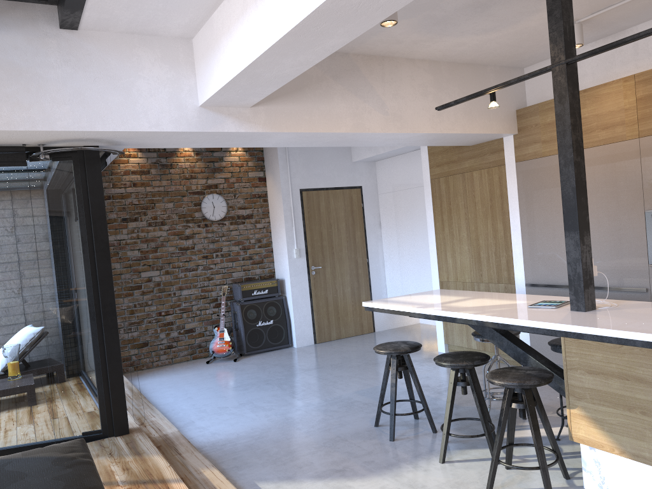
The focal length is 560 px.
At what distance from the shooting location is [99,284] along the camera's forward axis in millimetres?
3943

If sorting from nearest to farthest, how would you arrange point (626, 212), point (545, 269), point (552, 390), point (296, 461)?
point (296, 461)
point (626, 212)
point (552, 390)
point (545, 269)

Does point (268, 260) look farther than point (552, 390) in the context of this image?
Yes

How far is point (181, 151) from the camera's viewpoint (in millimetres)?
7345

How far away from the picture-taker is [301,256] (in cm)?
765

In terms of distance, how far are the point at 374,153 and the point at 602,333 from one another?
17.0 ft

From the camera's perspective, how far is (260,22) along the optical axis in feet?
9.24

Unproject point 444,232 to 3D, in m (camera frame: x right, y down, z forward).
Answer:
(1.32, -0.23, 6.28)

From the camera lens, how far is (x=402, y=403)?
4764mm

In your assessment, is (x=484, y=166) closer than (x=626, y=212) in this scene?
No

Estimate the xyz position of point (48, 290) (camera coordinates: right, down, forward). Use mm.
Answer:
(-1929, 260, 3918)

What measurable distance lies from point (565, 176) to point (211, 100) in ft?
7.34

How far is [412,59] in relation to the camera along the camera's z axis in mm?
4677

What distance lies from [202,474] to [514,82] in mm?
3085

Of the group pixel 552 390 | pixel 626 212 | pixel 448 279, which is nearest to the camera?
pixel 626 212

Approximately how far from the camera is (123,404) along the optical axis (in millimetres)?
4008

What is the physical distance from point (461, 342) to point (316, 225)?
261 cm

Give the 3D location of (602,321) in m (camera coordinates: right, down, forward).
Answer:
(1.43, 0.35, 2.92)

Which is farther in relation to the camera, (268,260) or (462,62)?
(268,260)

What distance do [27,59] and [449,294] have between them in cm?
336

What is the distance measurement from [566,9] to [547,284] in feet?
8.64

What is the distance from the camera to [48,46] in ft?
11.0

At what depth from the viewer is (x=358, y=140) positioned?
4785 millimetres
